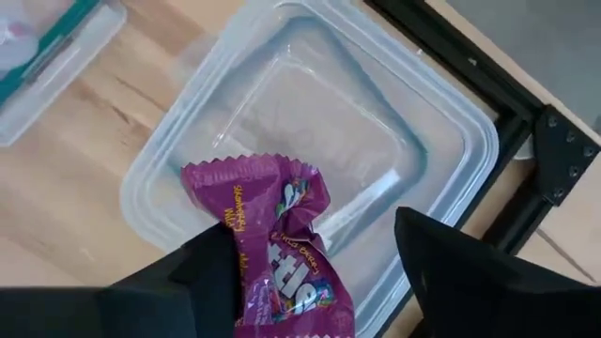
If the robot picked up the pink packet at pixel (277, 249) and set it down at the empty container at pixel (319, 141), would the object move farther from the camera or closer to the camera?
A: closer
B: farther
B: farther
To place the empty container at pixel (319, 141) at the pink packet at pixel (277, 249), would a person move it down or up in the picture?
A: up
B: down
B: down
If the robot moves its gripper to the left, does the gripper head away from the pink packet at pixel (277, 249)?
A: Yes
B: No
B: No
